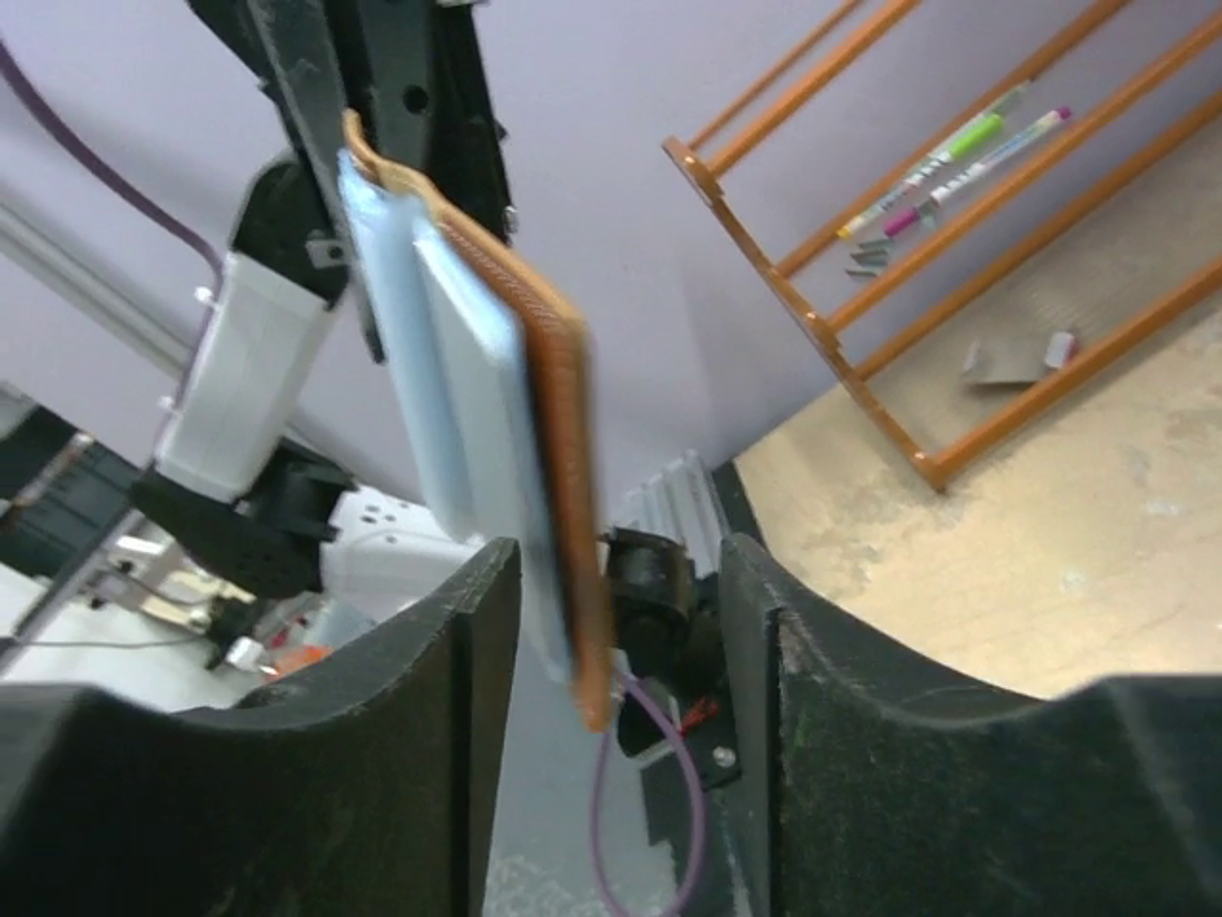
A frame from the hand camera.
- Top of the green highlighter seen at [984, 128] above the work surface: 16.0 cm.
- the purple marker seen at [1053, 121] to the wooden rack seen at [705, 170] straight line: 24.3 cm.
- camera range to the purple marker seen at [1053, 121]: 51.2 cm.
